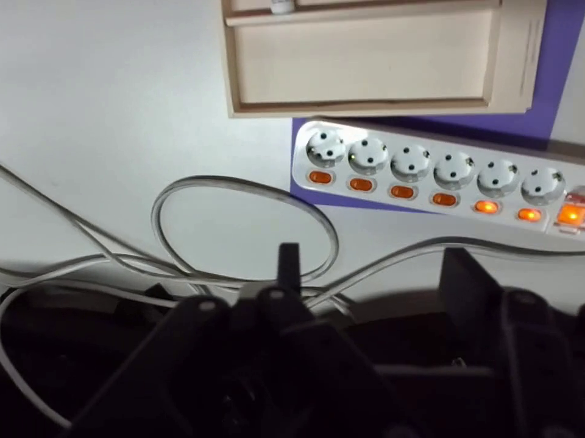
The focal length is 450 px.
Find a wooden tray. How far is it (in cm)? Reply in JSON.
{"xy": [512, 67], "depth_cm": 40.5}
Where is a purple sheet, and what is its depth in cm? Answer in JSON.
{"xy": [557, 78], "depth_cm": 41.7}
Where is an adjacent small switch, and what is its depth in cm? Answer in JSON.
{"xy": [529, 214], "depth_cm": 44.2}
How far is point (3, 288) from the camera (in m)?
0.61
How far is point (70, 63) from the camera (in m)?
0.47
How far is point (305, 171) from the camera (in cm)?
45.3
